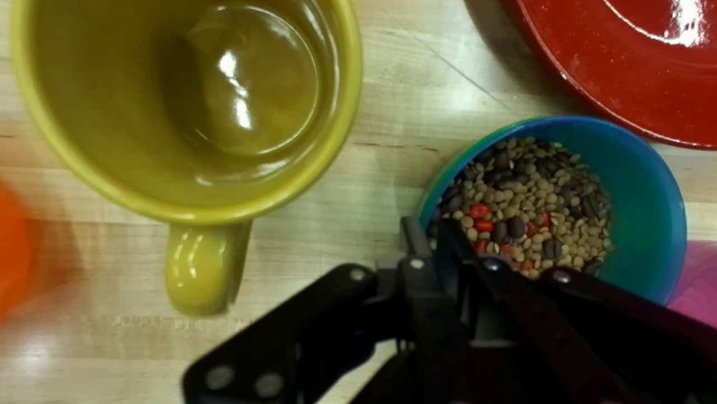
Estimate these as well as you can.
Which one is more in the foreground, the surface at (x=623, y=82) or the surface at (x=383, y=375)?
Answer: The surface at (x=383, y=375).
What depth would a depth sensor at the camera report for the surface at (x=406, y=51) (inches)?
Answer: 8.1 inches.
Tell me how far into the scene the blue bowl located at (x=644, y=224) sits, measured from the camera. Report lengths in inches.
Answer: 7.8 inches.
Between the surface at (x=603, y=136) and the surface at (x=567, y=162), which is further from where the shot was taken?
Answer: The surface at (x=567, y=162).
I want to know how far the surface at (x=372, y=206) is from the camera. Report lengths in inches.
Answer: 8.8 inches.
